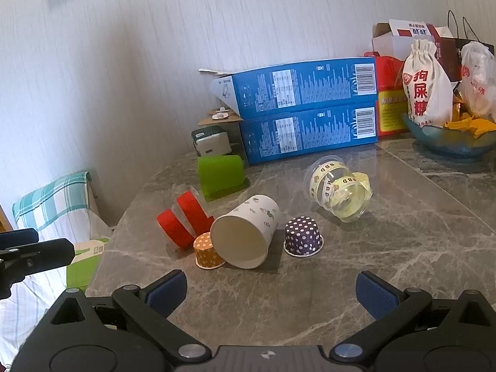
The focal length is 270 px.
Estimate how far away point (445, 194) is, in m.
0.359
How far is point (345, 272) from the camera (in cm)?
28.0
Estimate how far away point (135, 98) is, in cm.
69.9
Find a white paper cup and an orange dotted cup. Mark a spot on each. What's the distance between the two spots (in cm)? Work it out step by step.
White paper cup: pixel (242, 234), depth ≈ 29.4 cm
Orange dotted cup: pixel (206, 257), depth ≈ 32.1 cm
Gap across the image ≈ 5.8 cm
Depth gap = 32.1 - 29.4 = 2.7 cm
Total distance = √(gap across the image² + depth gap²) = √(5.8² + 2.7²) = 6.4 cm
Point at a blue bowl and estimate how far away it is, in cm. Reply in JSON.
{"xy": [442, 141], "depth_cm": 42.1}
